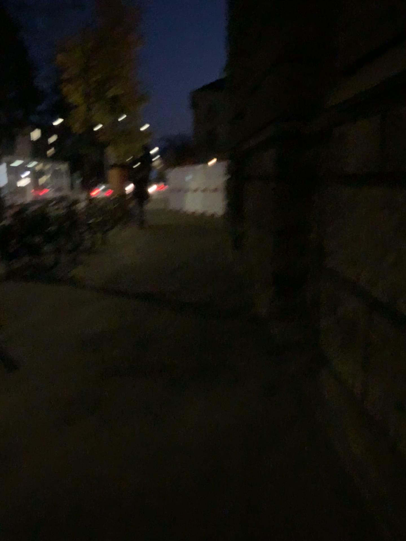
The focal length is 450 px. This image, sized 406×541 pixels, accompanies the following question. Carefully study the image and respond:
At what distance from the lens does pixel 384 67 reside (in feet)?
6.07

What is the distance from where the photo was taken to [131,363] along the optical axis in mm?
3355

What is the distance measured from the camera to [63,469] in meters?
2.14

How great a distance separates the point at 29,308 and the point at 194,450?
322cm

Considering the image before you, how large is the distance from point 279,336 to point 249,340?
0.83 feet

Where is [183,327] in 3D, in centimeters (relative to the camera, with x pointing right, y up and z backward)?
(-17, -58, -414)

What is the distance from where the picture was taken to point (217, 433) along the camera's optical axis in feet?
7.94

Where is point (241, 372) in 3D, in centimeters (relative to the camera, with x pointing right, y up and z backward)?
(27, -75, -317)

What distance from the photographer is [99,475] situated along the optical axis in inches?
82.3

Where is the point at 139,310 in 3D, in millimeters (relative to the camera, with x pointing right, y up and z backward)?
(-647, -477, -4691)

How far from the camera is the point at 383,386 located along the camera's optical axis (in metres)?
1.88

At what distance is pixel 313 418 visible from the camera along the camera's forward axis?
2.52 m

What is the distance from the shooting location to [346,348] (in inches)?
89.7

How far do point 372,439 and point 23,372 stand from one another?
238 cm

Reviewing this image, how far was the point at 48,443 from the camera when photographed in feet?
7.72

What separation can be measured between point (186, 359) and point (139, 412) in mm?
823

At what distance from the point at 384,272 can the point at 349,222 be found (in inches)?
18.1
